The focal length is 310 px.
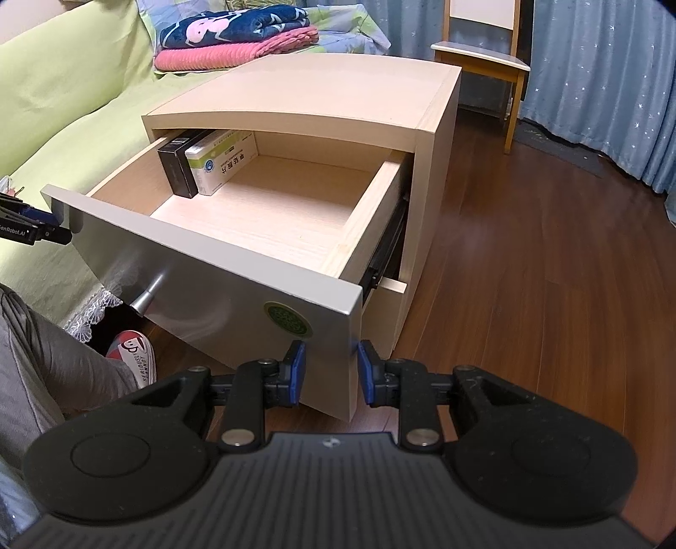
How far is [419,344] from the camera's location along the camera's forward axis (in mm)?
629

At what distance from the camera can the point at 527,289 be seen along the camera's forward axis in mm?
696

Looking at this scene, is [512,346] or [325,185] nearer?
[325,185]

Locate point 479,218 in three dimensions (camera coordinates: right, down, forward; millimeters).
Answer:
(449, -164, 883)

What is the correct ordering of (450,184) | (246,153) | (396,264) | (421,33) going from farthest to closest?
(421,33) > (450,184) > (246,153) > (396,264)

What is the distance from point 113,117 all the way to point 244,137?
1.575ft

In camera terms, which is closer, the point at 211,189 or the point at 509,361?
the point at 211,189

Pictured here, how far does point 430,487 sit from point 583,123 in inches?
75.01

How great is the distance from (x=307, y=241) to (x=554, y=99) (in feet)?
5.524

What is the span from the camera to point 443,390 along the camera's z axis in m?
0.084

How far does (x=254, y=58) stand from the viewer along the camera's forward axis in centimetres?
77.6

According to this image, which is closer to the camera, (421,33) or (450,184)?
(450,184)

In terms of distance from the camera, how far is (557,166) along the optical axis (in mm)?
1116

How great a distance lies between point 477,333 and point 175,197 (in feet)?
2.110

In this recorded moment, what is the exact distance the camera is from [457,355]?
1.981 feet

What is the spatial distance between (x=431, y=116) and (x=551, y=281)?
27.44 inches

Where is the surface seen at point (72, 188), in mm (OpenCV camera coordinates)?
(-470, -149, 406)

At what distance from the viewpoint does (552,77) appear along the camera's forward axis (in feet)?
3.552

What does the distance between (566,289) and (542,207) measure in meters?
0.375

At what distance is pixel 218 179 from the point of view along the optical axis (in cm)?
41.4

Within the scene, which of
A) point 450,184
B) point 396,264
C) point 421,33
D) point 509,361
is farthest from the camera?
point 421,33

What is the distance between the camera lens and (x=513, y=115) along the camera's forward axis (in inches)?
40.99

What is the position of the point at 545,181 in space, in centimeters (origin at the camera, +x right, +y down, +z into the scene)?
(86.9, -37.0, 103.3)
